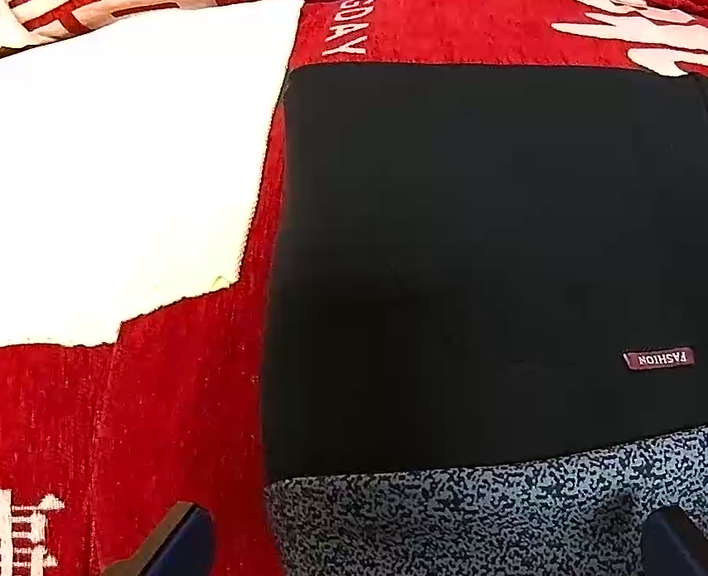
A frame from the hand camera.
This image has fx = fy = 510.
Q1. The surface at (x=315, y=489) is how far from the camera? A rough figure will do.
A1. ~0.12 m

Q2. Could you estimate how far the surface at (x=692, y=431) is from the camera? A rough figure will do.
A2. ~0.11 m

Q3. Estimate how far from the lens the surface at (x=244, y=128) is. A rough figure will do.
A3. ~0.30 m

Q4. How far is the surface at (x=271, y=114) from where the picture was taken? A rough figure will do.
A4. ~0.30 m

